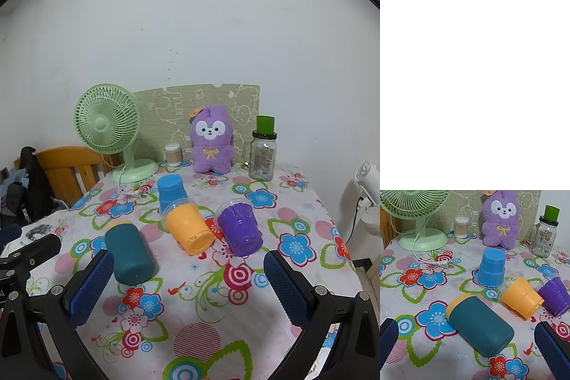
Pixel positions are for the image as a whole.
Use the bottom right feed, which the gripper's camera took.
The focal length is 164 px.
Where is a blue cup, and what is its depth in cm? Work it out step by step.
Pixel: (490, 268)
Opposite edges: (488, 288), (493, 248)
Size in pixels = sqrt((493 - 488)**2 + (288 - 248)**2) = 40 px
Physical size ~ 9.5 cm
Distance = focal length * physical size / size in pixels = 164 * 9.5 / 40 = 39.0 cm
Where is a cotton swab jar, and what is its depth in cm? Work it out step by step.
Pixel: (461, 227)
Opposite edges: (460, 238), (462, 215)
Size in pixels = sqrt((462 - 460)**2 + (238 - 215)**2) = 23 px
Physical size ~ 8.7 cm
Distance = focal length * physical size / size in pixels = 164 * 8.7 / 23 = 62.0 cm
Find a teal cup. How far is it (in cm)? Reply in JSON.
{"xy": [481, 325], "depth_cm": 23.8}
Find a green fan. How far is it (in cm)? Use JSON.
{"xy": [413, 193], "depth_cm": 36.6}
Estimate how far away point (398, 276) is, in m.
0.396
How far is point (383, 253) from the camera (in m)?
0.483
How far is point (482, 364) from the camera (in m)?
0.231
